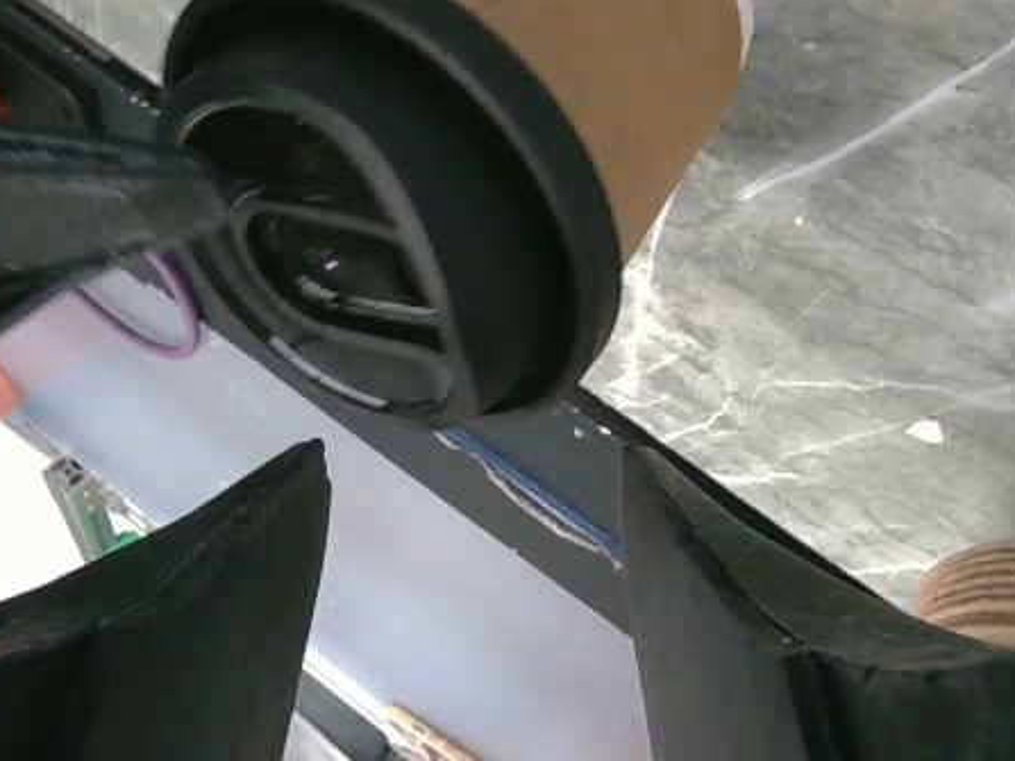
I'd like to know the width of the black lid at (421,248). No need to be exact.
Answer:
around 0.09 m
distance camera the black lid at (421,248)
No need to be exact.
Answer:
around 0.12 m
